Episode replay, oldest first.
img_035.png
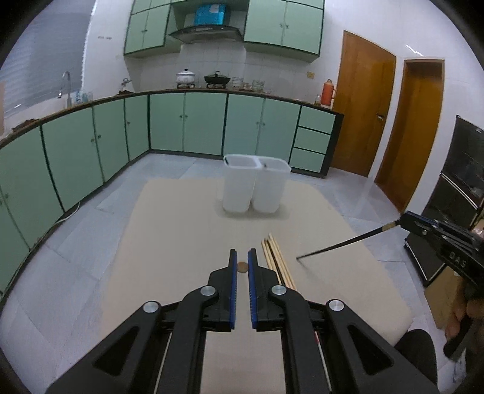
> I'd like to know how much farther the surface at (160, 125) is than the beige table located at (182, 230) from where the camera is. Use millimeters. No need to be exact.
1501 mm
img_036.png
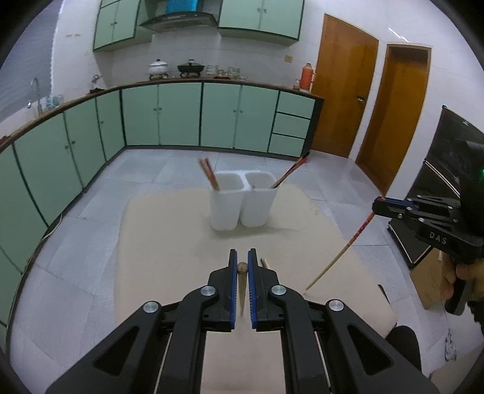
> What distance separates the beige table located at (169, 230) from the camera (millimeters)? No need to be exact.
424 mm
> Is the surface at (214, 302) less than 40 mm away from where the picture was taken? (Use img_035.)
no
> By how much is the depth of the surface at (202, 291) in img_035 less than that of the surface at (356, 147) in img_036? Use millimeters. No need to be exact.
2249 mm
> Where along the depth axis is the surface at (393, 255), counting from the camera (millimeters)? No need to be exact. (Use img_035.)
1062 mm
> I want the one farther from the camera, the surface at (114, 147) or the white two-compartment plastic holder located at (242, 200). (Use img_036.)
the surface at (114, 147)
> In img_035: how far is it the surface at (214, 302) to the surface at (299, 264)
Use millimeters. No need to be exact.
302 mm
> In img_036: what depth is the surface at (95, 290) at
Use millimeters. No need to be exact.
666 mm
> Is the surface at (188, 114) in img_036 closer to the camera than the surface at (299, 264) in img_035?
no
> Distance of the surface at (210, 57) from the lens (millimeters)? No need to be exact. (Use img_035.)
1795 mm
